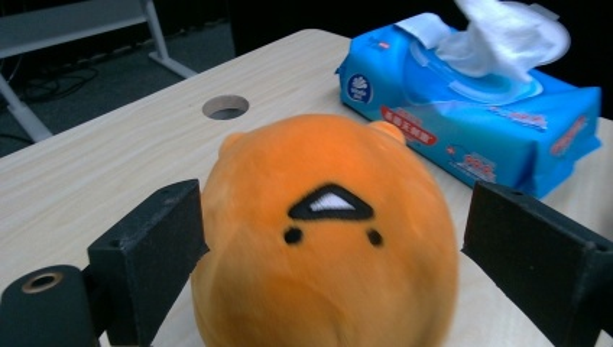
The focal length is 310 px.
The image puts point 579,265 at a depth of 0.064 meters.
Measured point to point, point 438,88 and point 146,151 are 0.258 meters apart.
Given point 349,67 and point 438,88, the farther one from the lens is point 349,67.
